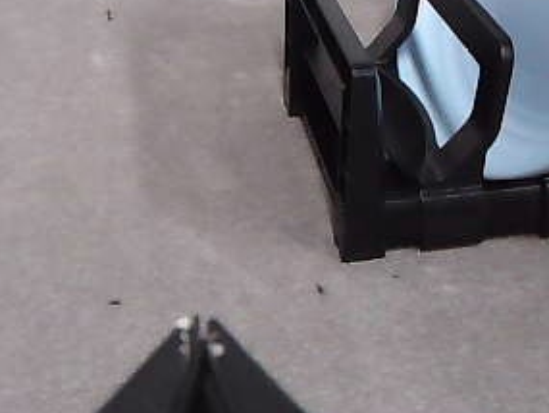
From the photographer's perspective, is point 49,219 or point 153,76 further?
point 153,76

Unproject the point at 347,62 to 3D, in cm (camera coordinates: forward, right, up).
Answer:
(29.0, 2.4, 4.8)

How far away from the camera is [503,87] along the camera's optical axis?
30.5 centimetres

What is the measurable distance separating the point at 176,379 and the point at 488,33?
9.05 inches

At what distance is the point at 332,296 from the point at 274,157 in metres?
0.091

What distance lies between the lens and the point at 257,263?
0.324 meters

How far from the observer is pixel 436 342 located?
0.292 meters

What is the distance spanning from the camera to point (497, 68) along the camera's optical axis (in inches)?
11.89

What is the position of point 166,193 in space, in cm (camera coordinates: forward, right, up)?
(36.0, -4.5, 0.5)

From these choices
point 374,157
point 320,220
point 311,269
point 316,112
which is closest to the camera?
point 374,157

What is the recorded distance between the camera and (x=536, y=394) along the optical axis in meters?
0.275

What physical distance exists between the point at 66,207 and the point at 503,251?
170 millimetres

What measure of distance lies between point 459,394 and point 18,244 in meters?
0.171

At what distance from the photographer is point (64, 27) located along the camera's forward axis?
490 mm

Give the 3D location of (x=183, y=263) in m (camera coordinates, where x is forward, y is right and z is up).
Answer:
(0.324, -0.034, -0.021)

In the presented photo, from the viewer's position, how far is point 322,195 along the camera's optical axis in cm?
35.9

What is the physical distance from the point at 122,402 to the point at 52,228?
25.0 centimetres

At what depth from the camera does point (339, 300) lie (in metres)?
0.309

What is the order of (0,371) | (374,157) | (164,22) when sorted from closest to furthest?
(0,371)
(374,157)
(164,22)

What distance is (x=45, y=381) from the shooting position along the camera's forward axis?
0.912ft

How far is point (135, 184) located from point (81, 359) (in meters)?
0.100

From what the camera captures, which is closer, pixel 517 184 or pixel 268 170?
pixel 517 184

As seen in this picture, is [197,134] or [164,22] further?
[164,22]
